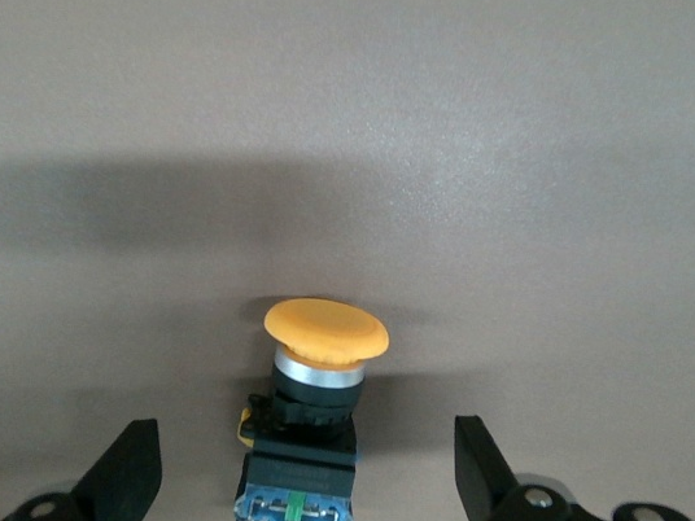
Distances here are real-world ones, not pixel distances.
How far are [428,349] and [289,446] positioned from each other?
0.058 metres

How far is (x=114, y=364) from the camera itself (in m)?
0.171

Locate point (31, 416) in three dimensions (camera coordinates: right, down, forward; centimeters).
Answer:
(-10.8, 5.4, 17.1)

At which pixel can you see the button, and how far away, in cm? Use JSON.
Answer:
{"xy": [307, 417], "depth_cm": 15.7}

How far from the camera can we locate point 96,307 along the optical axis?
16.7cm

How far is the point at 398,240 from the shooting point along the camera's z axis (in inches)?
6.80

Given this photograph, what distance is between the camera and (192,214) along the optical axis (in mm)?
165

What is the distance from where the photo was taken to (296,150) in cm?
16.5

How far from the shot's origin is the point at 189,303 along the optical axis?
0.557 feet

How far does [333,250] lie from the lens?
0.171 metres

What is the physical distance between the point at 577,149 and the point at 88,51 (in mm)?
165

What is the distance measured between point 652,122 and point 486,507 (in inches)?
5.55

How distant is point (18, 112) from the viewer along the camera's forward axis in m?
0.155

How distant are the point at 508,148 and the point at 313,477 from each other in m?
0.125

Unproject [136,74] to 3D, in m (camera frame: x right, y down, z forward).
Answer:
(-0.067, -0.059, 0.156)

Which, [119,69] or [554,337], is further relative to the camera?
[554,337]

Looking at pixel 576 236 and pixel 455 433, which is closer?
pixel 455 433

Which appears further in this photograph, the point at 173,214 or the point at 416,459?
the point at 416,459
